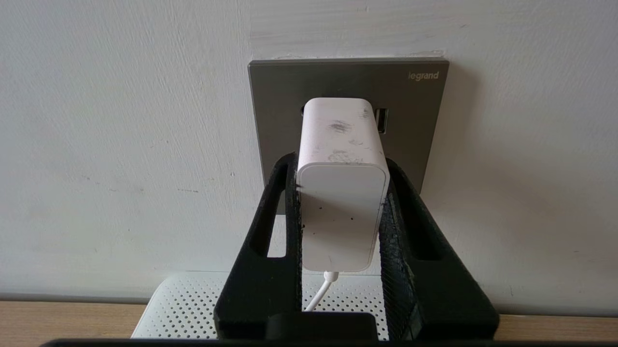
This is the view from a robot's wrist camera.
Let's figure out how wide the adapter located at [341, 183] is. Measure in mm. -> About 30 mm.
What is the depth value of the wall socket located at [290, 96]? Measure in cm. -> About 13.5 cm.
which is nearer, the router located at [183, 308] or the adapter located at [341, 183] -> The adapter.
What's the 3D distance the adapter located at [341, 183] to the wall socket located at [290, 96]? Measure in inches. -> About 2.1 in.
